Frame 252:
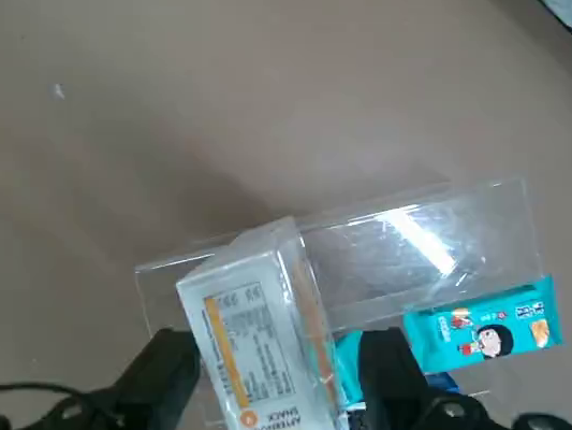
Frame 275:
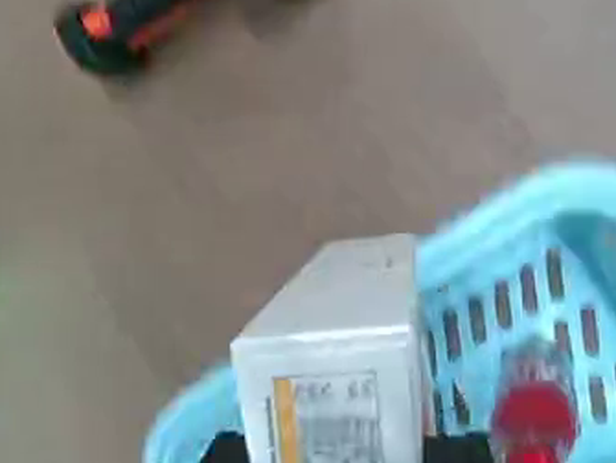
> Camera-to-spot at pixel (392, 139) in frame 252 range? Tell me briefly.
Close to 17.0 inches.
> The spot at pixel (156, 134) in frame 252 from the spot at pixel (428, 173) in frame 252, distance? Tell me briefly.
roughly 11.4 inches
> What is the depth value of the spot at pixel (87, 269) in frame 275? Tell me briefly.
Approximately 24.1 inches.
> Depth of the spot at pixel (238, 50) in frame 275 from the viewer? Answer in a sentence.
Its depth is about 21.8 inches.
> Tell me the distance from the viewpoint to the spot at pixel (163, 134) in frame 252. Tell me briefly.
17.4 inches or so.
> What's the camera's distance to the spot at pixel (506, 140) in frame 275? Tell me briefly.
Depth: 19.6 inches.
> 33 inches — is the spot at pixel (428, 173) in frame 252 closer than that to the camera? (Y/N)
Y
